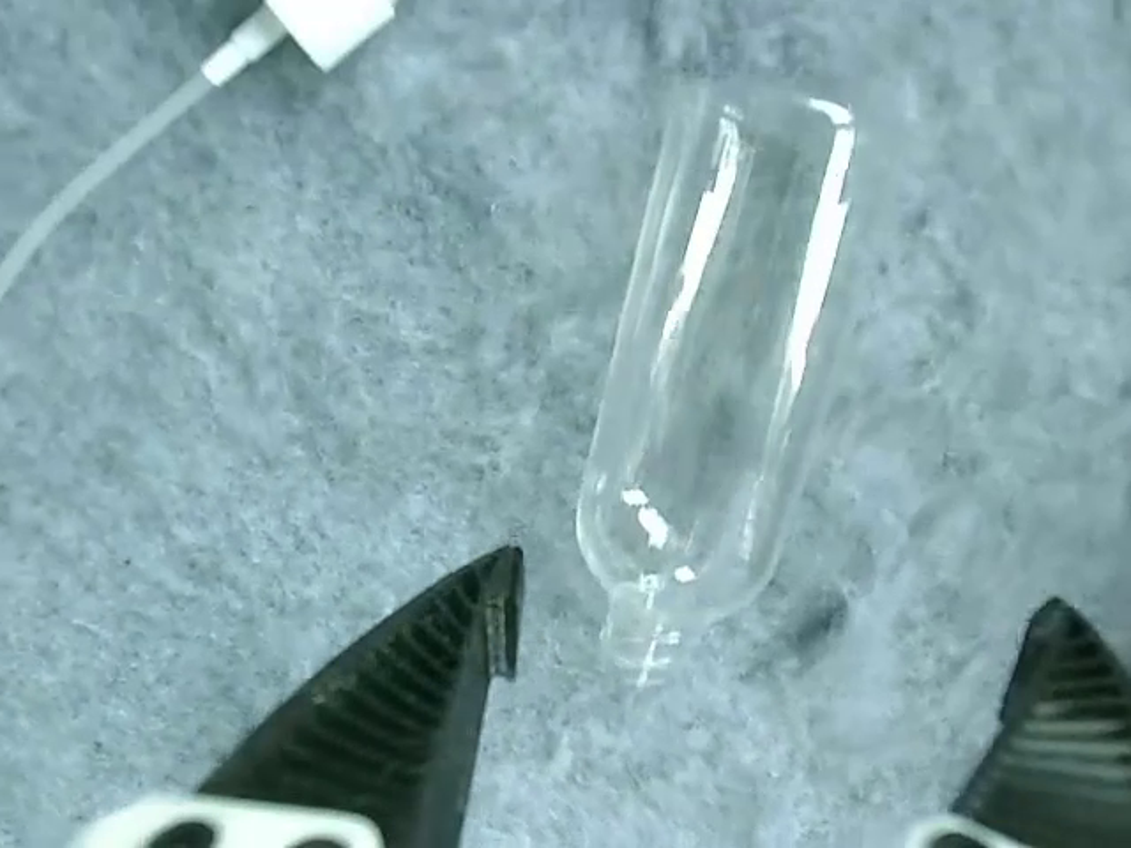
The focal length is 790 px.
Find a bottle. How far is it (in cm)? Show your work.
Position in the image: (732, 325)
Edge pixels: (647, 683), (787, 95)
Size in the image = √((787 − 647)² + (683 − 95)²) = 604 px
Real size ≈ 13.2 cm
Distance = focal length × real size / size in the image = 790 × 13.2 / 604 = 17.3 cm
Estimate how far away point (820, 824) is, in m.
0.20
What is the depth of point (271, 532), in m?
0.17
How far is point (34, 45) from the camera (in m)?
0.15
